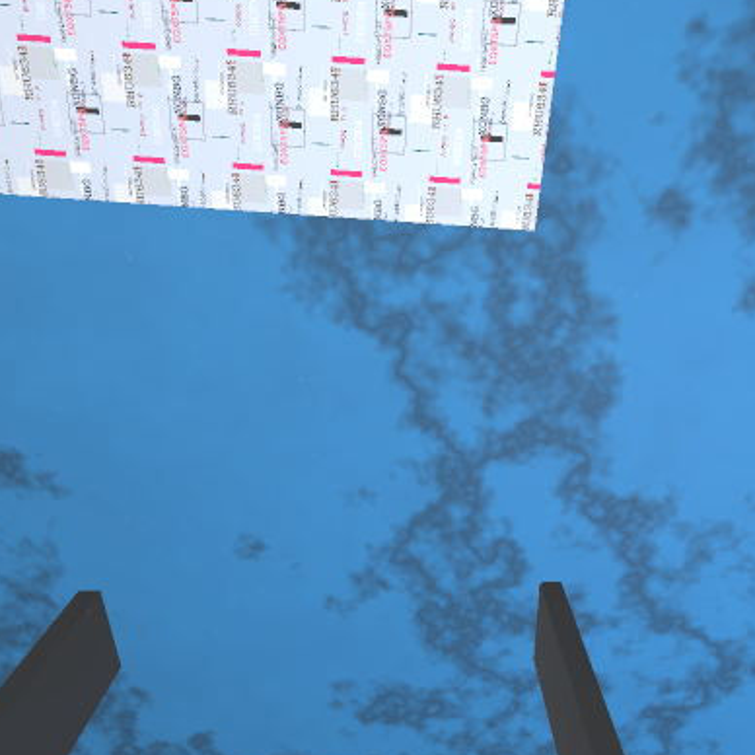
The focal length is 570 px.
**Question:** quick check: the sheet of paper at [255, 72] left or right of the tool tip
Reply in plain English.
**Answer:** In this image, the sheet of paper at [255, 72] sits on the gripper's left.

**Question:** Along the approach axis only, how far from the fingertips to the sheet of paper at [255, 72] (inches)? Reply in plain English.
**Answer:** The approach-axis offset between the TCP and the sheet of paper at [255, 72] is 9.8 in.

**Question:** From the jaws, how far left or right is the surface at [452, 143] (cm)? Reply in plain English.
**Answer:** Measured sideways from the fingers, the position of the surface at [452, 143] is 3.3 cm right.

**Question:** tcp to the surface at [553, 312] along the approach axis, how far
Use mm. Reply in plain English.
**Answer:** Moving straight along its axis, the tool tip reaches the level of the surface at [553, 312] after 240 mm.

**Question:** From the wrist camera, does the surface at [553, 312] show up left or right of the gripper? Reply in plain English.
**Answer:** To center on the surface at [553, 312], the arm must translate right.

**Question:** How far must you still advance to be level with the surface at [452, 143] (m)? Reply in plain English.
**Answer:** In the gripper's forward direction, the gap from the tips to the surface at [452, 143] measures 0.244 m.

